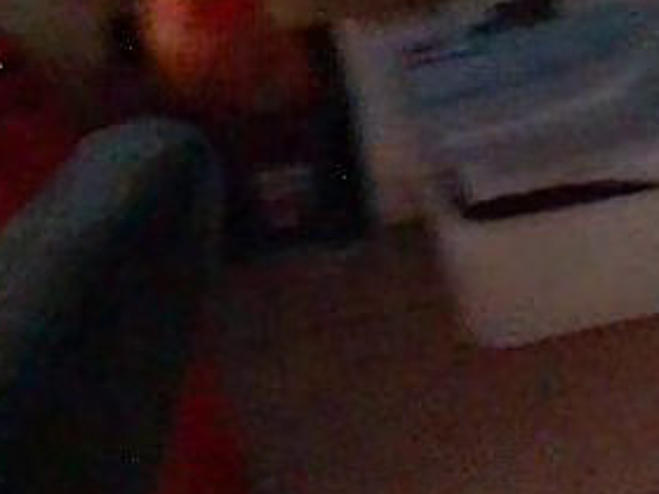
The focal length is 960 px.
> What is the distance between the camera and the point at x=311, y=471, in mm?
962 mm
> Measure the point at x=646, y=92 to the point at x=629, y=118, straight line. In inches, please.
1.5 in
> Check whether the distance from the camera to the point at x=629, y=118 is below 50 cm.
no
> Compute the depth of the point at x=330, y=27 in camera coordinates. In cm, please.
102.1 cm
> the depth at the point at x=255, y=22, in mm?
1027 mm
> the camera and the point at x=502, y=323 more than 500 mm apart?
yes
